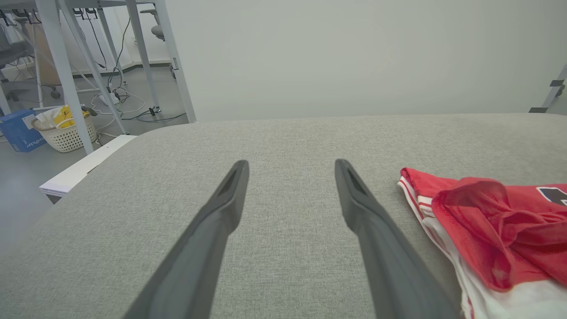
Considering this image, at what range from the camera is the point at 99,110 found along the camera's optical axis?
1.67 m

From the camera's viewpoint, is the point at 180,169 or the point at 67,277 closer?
the point at 67,277

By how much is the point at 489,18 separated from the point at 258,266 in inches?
32.31

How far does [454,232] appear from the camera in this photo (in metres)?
0.18

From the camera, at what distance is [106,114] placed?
1545mm

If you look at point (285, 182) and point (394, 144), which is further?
point (394, 144)

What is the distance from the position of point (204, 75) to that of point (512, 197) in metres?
0.73

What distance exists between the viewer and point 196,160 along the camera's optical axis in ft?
1.14

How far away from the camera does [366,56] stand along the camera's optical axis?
2.034 feet

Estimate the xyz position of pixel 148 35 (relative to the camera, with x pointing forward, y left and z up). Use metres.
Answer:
(2.468, 1.579, 1.361)

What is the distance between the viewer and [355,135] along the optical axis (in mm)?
388

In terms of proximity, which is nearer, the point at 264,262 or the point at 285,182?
the point at 264,262

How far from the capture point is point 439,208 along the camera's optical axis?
20.0 cm

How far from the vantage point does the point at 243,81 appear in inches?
26.75

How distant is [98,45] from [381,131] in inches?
113.72

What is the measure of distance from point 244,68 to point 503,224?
2.141 feet

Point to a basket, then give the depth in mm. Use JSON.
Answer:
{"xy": [66, 132], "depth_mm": 1108}

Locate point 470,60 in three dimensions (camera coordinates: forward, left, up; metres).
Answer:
(0.613, -0.547, 0.266)

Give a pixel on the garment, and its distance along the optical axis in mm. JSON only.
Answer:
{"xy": [496, 230], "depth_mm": 174}
